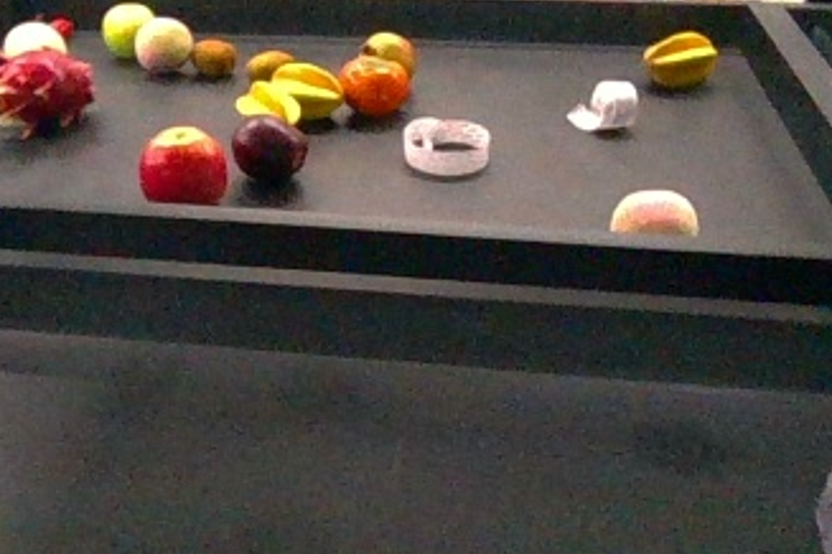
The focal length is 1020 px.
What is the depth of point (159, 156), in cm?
107.2
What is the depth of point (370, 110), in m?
1.277
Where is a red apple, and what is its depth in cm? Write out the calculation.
Position in the image: (184, 161)
Endpoints: (141, 166), (227, 166)
Apparent size = 227 − 141 = 86 px
Actual size ≈ 9.1 cm
Depth = focal length × actual size / apparent size = 1020 × 9.1 / 86 = 107.9 cm
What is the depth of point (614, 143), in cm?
119.7
